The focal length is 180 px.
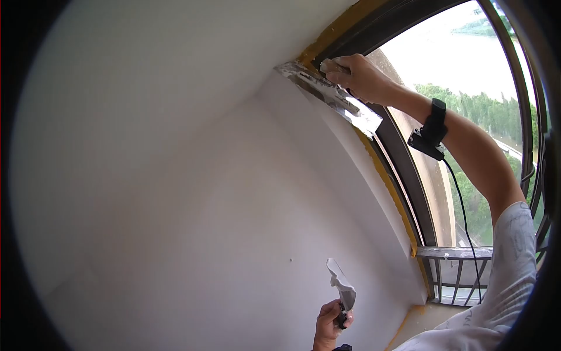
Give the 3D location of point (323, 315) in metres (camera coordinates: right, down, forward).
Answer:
(0.098, 0.331, 0.318)

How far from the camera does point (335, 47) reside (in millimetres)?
295

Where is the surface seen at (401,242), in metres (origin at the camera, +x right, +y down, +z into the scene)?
(0.431, 0.244, 0.510)

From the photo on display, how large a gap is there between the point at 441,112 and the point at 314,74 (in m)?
0.29

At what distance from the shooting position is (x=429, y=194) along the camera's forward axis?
3.313ft

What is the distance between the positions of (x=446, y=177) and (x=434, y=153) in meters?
1.56

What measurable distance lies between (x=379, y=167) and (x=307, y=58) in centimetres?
33.5

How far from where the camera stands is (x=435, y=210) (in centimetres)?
105.7

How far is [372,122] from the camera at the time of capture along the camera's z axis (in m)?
0.32

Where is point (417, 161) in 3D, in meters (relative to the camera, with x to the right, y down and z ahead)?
(0.900, -0.086, 0.942)

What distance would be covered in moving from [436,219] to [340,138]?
1.46m

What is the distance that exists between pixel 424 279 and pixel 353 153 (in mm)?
915

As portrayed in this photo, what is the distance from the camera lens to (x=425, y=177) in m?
0.99

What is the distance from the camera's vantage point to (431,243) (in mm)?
518

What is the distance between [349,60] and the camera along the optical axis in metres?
0.24

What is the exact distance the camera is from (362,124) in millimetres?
307

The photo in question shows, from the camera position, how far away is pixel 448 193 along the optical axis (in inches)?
43.47
